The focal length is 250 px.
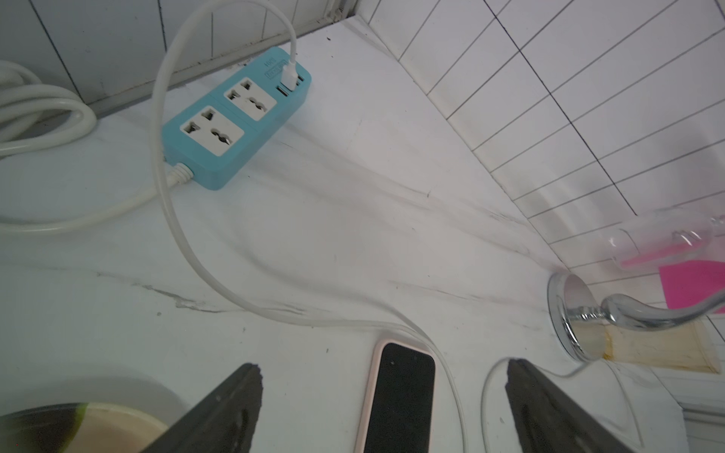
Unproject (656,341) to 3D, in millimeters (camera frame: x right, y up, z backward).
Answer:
(469, -178, -417)

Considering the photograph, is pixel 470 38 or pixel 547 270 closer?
pixel 470 38

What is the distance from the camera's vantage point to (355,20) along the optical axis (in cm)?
42.1

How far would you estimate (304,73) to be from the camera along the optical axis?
0.951ft

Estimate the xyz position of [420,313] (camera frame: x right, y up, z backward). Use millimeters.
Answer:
(56, -95, -296)

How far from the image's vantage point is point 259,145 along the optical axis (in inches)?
9.88

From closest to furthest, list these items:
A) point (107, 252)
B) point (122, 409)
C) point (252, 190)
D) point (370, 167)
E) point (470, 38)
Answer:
point (122, 409) → point (107, 252) → point (252, 190) → point (370, 167) → point (470, 38)

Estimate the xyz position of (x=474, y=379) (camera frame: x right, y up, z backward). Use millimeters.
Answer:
(123, -173, -307)

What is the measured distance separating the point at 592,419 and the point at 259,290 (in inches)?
8.40

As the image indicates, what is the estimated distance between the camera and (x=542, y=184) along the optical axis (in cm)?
47.2

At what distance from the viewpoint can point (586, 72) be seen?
0.365m

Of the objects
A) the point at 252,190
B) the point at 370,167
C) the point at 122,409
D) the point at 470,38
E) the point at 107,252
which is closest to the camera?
the point at 122,409

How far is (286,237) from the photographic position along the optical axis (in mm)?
242

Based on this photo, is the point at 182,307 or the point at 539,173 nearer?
the point at 182,307

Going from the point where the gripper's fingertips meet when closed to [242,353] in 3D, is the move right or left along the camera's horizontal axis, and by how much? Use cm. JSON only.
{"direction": "left", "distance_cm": 10.0}

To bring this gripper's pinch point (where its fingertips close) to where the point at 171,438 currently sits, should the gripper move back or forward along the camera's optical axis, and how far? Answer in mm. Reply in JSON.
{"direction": "back", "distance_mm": 34}

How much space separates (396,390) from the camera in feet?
0.795

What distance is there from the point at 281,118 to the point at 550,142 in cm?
43.4

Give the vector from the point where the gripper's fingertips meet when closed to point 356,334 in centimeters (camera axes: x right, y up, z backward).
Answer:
(-1.6, -4.8, -15.3)

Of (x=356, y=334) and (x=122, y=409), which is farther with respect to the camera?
(x=356, y=334)

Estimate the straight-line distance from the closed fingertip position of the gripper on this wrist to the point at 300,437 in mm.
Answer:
156

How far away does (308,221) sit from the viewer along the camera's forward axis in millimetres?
259

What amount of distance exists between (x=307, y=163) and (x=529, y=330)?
1.307 feet

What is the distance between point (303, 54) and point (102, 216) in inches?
10.71

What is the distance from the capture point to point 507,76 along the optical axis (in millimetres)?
413

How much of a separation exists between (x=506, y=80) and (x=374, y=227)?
1.092ft

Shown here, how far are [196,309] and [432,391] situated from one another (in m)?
0.230
